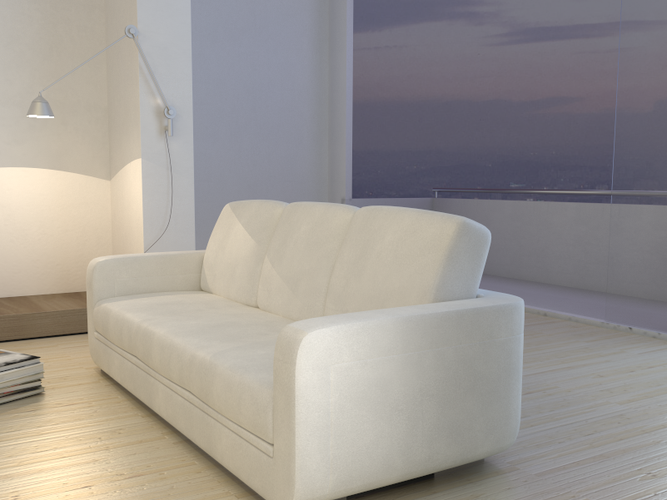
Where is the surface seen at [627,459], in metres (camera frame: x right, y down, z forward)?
(1.01, 0.72, 2.53)

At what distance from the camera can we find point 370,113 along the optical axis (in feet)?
35.1

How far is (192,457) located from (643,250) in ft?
10.7

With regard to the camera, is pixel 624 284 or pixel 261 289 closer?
pixel 261 289

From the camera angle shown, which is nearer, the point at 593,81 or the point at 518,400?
the point at 518,400

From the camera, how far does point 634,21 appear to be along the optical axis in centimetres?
462

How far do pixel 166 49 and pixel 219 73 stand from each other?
2249 mm

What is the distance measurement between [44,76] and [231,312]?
275 centimetres

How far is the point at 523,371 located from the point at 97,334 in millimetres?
2120

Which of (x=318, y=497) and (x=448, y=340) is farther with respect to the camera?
(x=448, y=340)

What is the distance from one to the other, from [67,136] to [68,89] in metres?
0.32

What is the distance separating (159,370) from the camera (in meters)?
2.81

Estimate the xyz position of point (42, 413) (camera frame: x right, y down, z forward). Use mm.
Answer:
(-1195, 669, 3006)

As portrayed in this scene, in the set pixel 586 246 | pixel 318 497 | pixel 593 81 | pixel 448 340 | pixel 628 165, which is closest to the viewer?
pixel 318 497

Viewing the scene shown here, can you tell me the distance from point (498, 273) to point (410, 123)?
3.92m

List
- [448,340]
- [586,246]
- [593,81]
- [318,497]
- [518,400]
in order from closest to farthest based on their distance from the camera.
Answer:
[318,497]
[448,340]
[518,400]
[586,246]
[593,81]

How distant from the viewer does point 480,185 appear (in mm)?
10308

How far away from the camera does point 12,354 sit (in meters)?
3.34

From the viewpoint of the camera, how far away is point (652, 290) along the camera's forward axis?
15.0 feet

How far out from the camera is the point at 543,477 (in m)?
2.36

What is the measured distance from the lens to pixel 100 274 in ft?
12.0

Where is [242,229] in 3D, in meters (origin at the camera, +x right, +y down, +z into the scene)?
(-0.44, -0.10, 3.59)

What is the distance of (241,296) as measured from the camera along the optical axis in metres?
3.45
